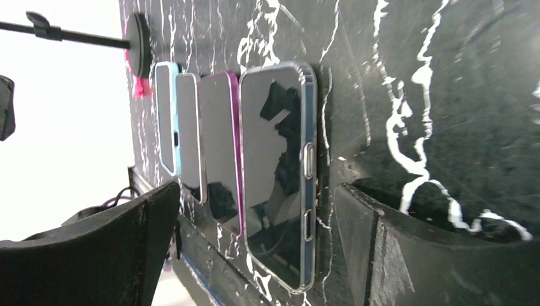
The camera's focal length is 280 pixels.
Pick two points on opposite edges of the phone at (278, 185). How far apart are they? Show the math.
True span: about 15.0 cm
Edges: (278, 65), (278, 280)
Span in the image = 280 - 65 = 215 px
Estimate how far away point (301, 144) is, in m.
0.162
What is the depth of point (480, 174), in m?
0.100
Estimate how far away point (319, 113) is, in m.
0.162
